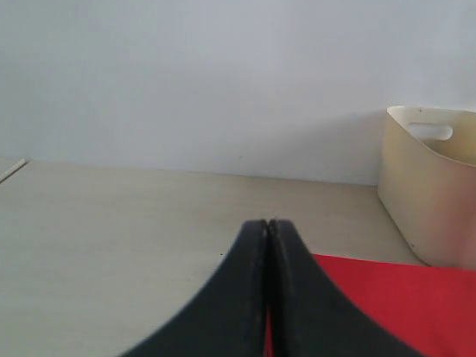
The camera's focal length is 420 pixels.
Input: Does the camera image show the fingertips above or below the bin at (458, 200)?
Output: below
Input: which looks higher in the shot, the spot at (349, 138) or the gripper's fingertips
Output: the spot at (349, 138)
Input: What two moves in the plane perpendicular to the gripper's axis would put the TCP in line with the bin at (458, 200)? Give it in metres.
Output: 0.211 m right; 0.160 m down
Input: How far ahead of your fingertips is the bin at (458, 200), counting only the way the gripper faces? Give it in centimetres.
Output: 31.9 cm
